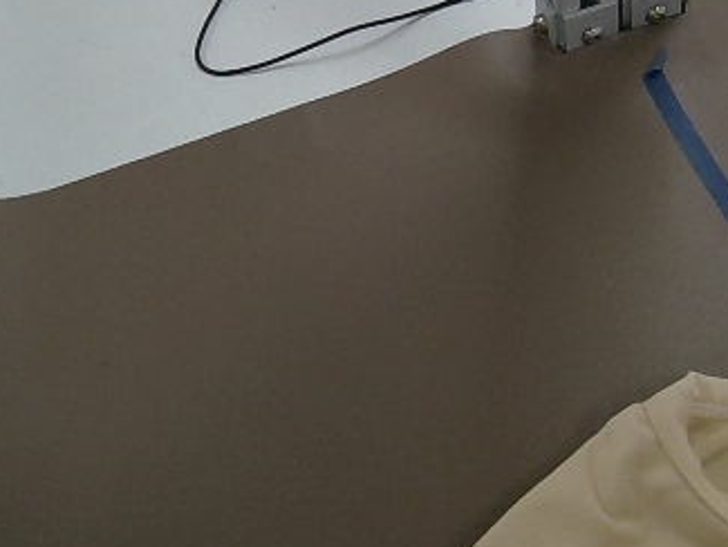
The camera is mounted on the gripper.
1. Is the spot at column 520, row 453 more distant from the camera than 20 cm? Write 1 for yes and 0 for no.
1
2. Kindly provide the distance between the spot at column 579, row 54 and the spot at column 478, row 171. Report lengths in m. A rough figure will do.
0.08 m
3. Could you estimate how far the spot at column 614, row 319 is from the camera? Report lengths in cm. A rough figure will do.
42 cm
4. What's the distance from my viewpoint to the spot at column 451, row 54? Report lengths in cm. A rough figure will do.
52 cm
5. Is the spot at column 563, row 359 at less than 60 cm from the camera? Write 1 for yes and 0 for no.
1
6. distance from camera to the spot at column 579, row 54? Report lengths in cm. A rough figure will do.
50 cm
